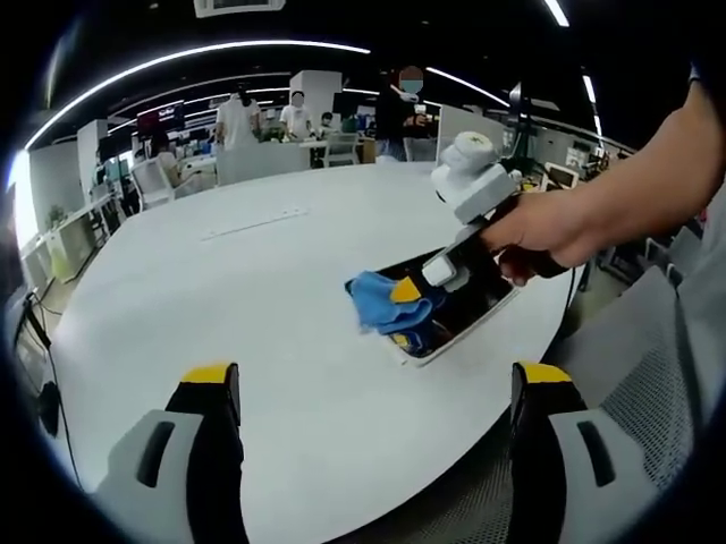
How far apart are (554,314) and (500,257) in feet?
0.70

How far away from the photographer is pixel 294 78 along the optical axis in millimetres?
4292

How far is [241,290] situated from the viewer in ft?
1.12

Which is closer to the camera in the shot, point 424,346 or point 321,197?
point 424,346

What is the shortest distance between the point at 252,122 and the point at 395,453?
8.240 ft

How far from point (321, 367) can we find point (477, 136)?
0.28m

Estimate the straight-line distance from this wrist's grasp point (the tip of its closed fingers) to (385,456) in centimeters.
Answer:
11.6

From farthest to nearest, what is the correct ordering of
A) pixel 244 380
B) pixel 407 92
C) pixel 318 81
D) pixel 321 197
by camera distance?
1. pixel 318 81
2. pixel 407 92
3. pixel 321 197
4. pixel 244 380

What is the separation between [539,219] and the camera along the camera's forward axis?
6.66 inches

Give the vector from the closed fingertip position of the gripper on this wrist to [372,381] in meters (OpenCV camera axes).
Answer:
(0.002, 0.062, 0.106)

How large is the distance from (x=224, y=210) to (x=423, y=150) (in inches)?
52.90

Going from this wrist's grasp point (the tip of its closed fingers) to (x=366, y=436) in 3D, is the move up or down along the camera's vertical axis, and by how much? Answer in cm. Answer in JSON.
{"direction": "down", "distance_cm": 9.7}

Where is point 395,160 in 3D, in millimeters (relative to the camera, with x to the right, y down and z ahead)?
(157, -799, 1586)

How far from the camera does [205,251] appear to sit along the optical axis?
1.478 feet

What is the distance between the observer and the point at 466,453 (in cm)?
15.9

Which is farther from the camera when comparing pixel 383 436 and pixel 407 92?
pixel 407 92

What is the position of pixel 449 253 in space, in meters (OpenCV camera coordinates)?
(0.071, -0.018, 0.215)

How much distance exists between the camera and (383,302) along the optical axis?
0.936ft

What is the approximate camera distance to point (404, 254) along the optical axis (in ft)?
1.47

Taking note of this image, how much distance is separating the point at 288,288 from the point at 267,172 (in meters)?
0.95

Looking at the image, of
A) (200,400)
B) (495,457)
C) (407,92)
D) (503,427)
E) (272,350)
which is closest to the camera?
(200,400)

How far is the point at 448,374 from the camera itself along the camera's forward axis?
237 millimetres

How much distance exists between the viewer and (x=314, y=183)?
3.058 feet

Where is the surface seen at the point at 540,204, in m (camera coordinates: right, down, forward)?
(0.149, -0.060, 0.170)

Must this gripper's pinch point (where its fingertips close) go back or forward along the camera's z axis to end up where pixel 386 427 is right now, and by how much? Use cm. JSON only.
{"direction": "forward", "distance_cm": 6.3}

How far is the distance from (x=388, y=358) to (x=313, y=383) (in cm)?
8.6
